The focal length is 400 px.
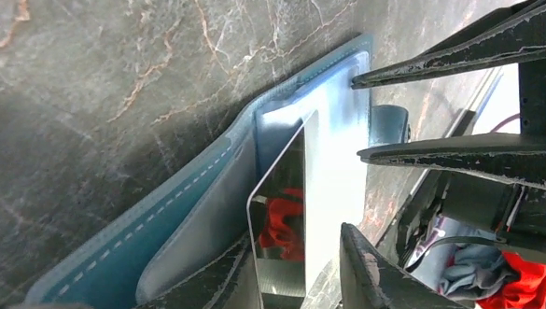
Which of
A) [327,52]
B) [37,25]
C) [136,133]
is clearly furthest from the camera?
[327,52]

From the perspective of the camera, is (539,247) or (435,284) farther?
(435,284)

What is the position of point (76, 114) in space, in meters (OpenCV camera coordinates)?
(-0.039, -0.008, 0.085)

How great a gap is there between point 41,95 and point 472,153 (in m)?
0.125

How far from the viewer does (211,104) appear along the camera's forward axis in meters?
0.115

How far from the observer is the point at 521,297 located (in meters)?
0.676

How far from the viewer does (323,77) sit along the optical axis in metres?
0.150

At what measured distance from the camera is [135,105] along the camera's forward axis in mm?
95

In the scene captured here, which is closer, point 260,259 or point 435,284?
point 260,259

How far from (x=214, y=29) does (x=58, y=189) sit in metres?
0.054

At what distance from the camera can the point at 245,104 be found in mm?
126

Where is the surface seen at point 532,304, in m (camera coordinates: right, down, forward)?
(0.472, 0.273, 0.679)

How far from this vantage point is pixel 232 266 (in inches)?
3.86

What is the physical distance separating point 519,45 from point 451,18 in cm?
17.6

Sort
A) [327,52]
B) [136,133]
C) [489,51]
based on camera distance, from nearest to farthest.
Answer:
[136,133] < [489,51] < [327,52]

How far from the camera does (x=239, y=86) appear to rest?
4.79 inches

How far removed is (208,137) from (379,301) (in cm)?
6.7

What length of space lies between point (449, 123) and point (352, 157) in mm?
241

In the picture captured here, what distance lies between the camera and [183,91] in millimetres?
105

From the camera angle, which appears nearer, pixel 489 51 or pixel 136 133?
pixel 136 133

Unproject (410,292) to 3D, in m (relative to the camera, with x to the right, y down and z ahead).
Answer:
(0.028, 0.028, 0.078)

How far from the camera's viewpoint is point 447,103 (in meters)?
0.351

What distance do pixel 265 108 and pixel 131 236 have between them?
55 millimetres
